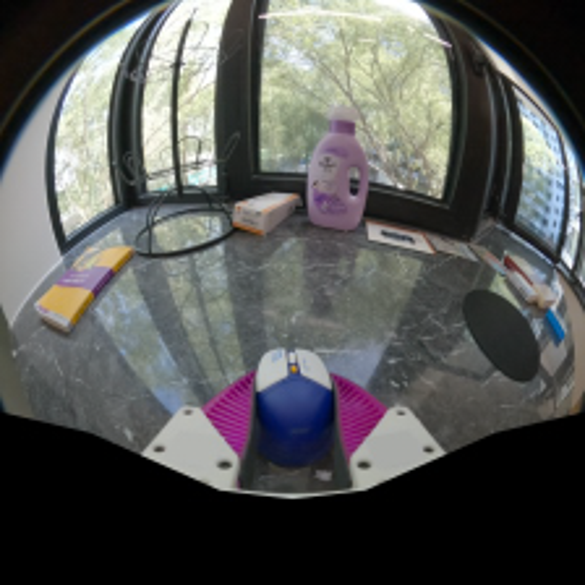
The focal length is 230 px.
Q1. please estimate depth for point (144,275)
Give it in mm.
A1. Looks like 329 mm.

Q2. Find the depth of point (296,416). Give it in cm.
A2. It's about 11.3 cm away.

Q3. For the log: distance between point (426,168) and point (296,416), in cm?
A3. Close to 65.1 cm.

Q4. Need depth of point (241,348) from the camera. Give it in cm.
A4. 23.0 cm.

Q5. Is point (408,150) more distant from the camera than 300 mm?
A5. yes

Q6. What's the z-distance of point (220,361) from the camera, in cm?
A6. 21.5 cm, roughly.

